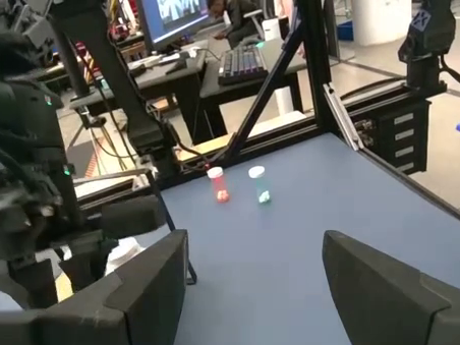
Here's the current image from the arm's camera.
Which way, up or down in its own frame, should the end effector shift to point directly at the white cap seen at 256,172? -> down
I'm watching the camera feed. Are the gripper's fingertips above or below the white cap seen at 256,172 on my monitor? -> below
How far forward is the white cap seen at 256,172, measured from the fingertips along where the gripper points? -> 429mm
